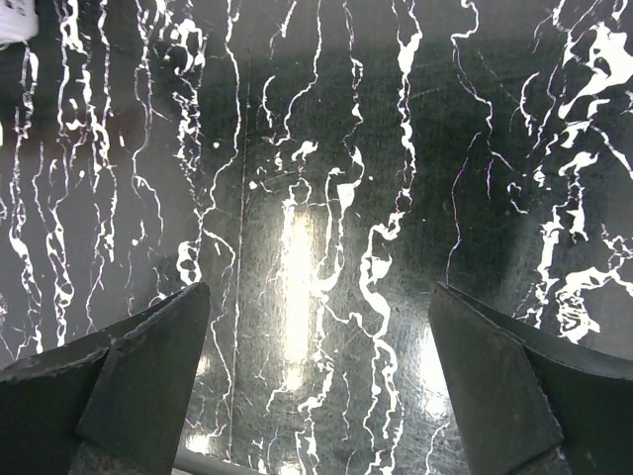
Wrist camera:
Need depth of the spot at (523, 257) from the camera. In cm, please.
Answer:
Its depth is about 26.5cm.
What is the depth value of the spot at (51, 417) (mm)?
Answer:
Maybe 64mm.
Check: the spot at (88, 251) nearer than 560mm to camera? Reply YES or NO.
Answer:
YES
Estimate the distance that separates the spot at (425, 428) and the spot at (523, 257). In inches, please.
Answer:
Roughly 5.9in in a straight line.
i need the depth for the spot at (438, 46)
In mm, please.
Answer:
Around 269mm.
